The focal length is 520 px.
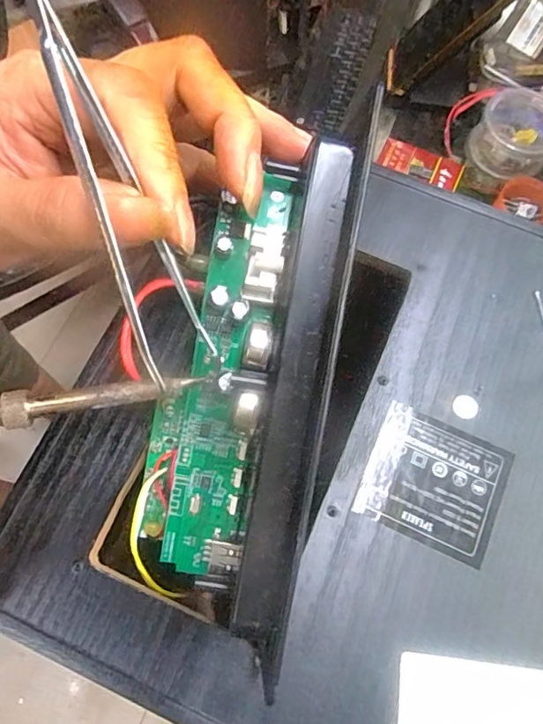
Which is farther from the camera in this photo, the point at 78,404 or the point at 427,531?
the point at 427,531

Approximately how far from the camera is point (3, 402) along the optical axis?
0.568ft

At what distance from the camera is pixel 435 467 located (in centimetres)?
21.4

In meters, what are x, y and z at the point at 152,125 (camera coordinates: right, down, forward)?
(-0.036, -0.072, 0.158)

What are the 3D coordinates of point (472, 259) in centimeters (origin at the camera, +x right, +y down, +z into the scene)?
(9.4, -4.8, 24.4)

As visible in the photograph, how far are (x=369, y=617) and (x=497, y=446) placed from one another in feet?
0.284

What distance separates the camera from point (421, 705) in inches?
7.34

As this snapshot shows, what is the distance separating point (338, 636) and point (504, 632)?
0.205 feet

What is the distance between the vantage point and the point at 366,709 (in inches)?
7.31

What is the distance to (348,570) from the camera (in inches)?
7.89

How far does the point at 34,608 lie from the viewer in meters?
0.192

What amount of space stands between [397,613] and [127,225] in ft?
0.555

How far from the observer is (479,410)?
222mm

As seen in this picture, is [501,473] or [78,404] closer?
[78,404]

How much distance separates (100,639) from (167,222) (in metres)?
0.151

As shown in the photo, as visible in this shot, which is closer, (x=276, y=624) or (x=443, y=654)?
(x=276, y=624)

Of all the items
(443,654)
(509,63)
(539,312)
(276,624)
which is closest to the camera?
(276,624)

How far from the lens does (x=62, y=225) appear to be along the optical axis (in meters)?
0.163

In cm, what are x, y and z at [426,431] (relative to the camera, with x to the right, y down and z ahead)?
(6.5, 2.9, 21.8)

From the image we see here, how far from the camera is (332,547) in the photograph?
0.203 metres

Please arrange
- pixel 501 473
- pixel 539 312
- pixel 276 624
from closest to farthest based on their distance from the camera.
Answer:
pixel 276 624
pixel 501 473
pixel 539 312

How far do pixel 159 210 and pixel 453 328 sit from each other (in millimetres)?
141

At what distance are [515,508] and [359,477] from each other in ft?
0.208
